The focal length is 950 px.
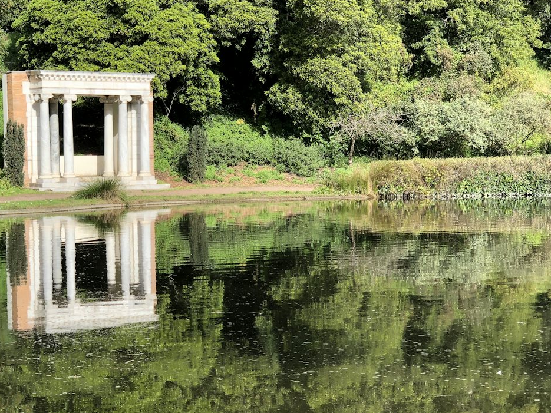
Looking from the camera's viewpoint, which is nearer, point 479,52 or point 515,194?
point 515,194

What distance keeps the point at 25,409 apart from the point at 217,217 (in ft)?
72.4

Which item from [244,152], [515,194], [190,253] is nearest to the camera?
[190,253]

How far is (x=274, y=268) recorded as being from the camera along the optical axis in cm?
1653

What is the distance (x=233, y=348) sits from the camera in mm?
10071

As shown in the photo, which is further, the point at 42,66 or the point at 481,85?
the point at 481,85

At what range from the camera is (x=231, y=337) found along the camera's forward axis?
10672mm

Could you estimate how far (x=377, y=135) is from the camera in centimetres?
4606

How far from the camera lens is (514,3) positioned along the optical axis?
5926cm

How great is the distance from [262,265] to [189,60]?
95.3 feet

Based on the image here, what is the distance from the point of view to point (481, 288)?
45.2 feet

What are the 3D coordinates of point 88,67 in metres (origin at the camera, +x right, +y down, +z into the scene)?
(-8.30, -6.18, 41.83)

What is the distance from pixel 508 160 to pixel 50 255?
24809mm

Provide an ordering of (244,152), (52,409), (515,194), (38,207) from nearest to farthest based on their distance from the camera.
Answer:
1. (52,409)
2. (38,207)
3. (515,194)
4. (244,152)

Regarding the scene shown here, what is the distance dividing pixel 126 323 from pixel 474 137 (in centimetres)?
3513

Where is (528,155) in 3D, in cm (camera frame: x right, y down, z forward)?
(1158, -235, 4400)

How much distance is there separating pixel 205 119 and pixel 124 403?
4137 centimetres

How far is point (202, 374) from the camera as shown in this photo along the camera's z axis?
8918mm

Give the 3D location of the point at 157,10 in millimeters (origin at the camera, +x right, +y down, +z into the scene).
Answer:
(-5326, -8819, 42466)

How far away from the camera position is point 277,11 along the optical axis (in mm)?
48038

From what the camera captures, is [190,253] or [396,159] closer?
[190,253]

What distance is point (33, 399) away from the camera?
8042 millimetres

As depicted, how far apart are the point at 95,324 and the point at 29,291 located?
9.58 feet
